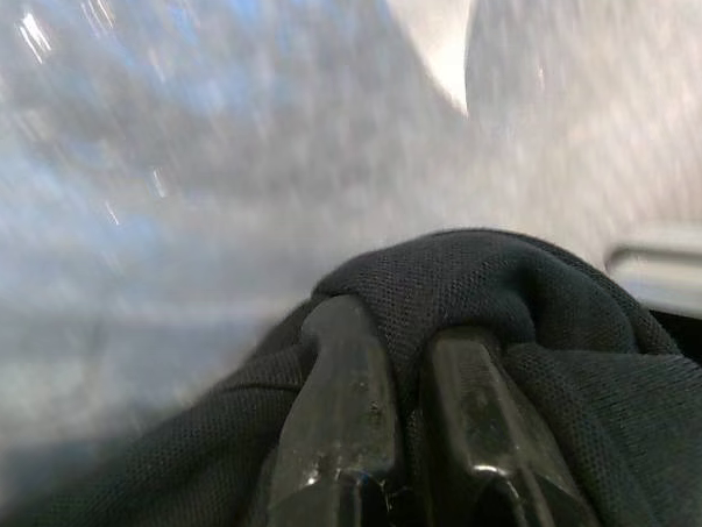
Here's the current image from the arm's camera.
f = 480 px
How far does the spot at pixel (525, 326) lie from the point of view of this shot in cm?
Maybe 8.6 centimetres.
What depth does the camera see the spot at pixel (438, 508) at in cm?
The spot at pixel (438, 508) sits about 6.0 centimetres away.
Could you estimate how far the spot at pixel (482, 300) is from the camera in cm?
About 8.0 centimetres from the camera.
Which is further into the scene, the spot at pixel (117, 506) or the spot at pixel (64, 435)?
That would be the spot at pixel (64, 435).
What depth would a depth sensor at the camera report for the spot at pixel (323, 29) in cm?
Maybe 9.6 centimetres.
